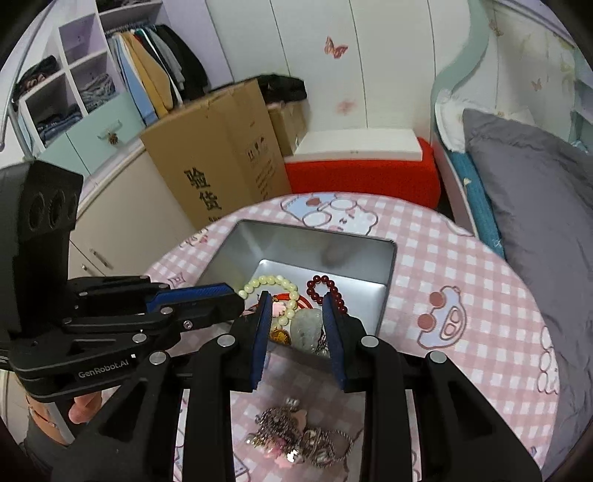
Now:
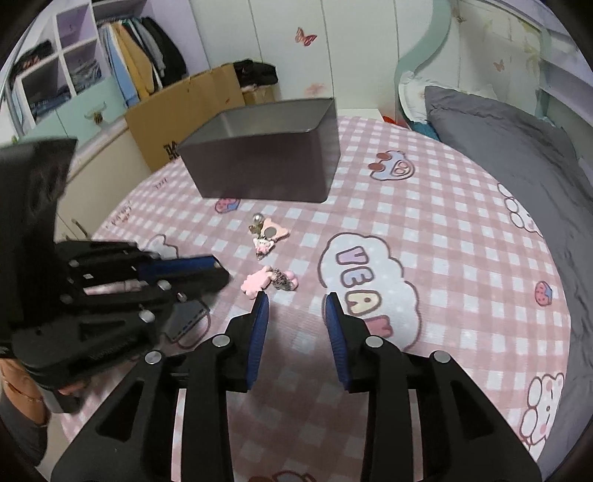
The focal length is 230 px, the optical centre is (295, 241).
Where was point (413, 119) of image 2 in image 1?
[450, 148]
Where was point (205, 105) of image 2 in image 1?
[226, 133]
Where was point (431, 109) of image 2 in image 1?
[470, 138]
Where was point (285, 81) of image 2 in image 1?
[314, 97]
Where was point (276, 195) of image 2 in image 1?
[311, 367]
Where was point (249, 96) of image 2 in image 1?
[276, 115]
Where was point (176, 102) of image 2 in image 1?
[194, 128]
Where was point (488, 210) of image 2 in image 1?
[520, 378]
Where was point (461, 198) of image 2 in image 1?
[501, 367]
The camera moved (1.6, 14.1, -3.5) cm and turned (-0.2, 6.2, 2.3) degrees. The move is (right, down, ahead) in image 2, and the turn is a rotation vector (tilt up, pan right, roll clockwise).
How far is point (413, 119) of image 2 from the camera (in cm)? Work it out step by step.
Match in image 1: (450, 148)
Lens distortion: too large to triangulate
Estimated depth ≈ 88.8 cm
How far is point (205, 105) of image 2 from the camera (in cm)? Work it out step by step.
Match in image 1: (226, 133)
Lens distortion: too large to triangulate
Estimated depth ≈ 65.0 cm
